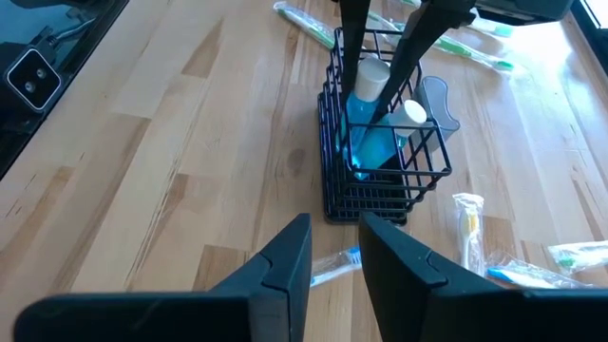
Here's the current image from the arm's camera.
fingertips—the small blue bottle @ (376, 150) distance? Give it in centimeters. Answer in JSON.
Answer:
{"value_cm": 17.0}
